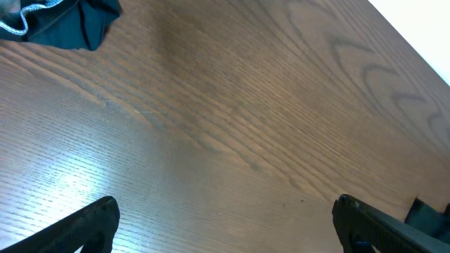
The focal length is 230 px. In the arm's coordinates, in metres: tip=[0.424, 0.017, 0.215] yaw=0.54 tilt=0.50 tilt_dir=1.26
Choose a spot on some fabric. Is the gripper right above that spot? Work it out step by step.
Fabric: at (63, 24)
Where the gripper would land: (160, 131)
Gap right in the image ≈ -0.093 m
Gap up in the image ≈ 0.115 m
Image right, in the arm's axes = (cos(yaw), sin(yaw)) = (cos(0.54), sin(0.54)) = (0.858, 0.514)
Image up, in the arm's axes = (-sin(yaw), cos(yaw)) = (-0.514, 0.858)
Move = gap right × image right + gap up × image up = -0.093 × (0.858, 0.514) + 0.115 × (-0.514, 0.858) = (-0.139, 0.051) m
Target = tip + move = (0.424, 0.017) + (-0.139, 0.051) = (0.285, 0.068) m
Length of the move = √((-0.139)² + 0.051²) = 0.148 m
Lined up (within 0.02 m)? 0.148 ≥ 0.02, so no
